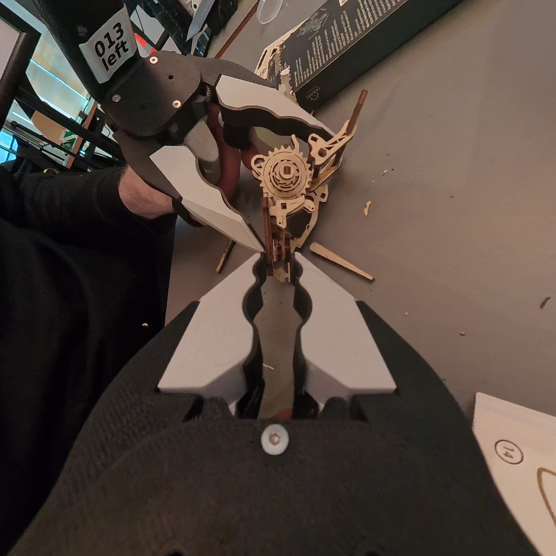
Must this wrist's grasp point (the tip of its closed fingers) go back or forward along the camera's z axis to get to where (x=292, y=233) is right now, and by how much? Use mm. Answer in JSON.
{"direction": "forward", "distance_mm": 34}

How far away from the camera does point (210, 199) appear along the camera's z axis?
6.04 inches

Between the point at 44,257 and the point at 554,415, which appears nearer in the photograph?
the point at 554,415

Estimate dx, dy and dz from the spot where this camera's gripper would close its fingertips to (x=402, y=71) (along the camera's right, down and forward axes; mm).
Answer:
(92, -138, 20)

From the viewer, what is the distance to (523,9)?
0.434ft

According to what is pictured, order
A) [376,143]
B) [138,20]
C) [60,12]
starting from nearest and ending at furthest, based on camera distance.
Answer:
1. [60,12]
2. [376,143]
3. [138,20]

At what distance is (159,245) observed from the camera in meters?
0.344

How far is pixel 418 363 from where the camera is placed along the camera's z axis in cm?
7.0

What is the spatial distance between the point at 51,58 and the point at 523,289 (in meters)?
5.144

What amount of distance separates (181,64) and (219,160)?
6.8 centimetres

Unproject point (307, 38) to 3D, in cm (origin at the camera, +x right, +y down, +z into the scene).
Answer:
(2.7, -22.2, 21.6)

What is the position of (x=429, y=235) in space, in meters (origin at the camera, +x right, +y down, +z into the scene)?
(0.082, -0.023, 0.127)

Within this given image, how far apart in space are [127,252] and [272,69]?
0.276 meters

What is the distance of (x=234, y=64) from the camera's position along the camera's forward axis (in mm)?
174

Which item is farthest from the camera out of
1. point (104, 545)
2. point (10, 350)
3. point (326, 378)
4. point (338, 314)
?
point (10, 350)

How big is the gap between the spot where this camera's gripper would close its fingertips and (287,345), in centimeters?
6.3

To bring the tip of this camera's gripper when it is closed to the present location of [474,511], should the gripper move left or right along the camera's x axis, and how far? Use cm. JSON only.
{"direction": "right", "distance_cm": 3.4}

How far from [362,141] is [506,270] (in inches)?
5.07

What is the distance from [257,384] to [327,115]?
23.3 centimetres

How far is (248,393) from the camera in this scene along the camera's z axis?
6.33 inches

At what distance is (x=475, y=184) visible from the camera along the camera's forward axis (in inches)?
4.76

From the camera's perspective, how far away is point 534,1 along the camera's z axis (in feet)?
0.427

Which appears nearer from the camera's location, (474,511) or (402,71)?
(474,511)

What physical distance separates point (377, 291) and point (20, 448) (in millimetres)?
291

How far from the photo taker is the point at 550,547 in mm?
65

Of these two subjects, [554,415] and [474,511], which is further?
[554,415]

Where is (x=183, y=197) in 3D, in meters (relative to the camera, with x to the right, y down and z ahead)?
(-0.062, -0.053, 0.154)
